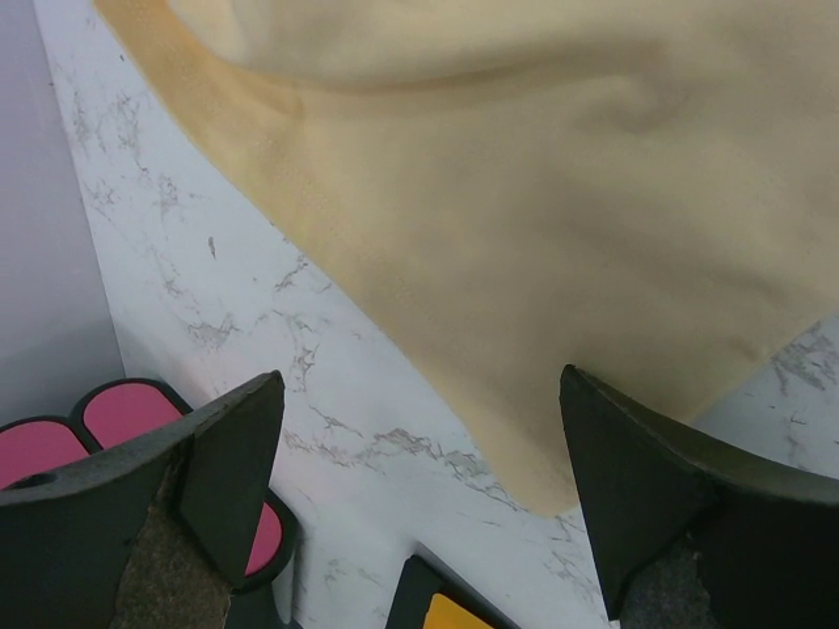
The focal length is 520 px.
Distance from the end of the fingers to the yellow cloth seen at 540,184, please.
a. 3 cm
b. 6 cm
b.
